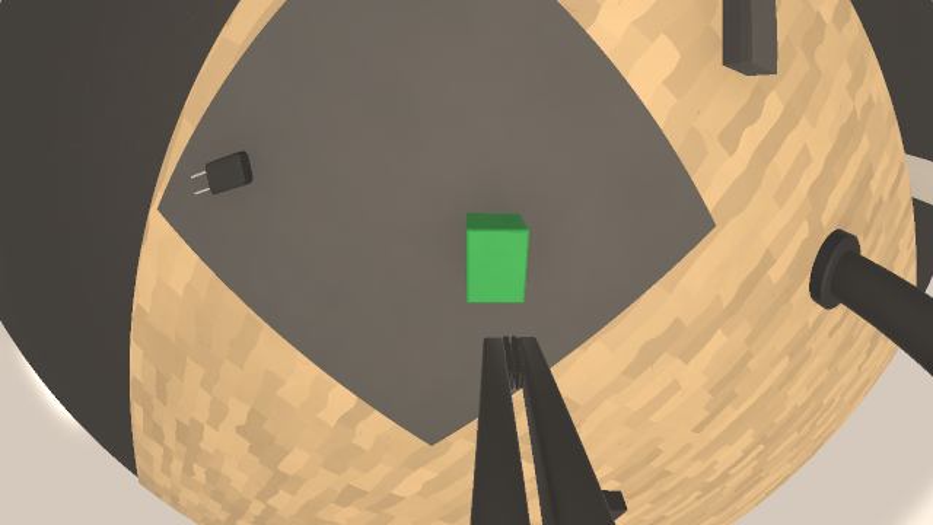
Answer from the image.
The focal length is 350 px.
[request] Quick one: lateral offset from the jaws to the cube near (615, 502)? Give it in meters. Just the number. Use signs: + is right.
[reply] +0.169
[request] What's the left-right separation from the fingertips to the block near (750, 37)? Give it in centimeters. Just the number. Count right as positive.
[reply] +17.6
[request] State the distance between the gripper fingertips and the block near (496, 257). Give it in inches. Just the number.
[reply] 3.3
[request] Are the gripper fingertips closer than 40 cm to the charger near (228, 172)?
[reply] Yes
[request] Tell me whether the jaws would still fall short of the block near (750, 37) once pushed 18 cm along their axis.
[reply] No
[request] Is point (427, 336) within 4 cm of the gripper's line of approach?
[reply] No
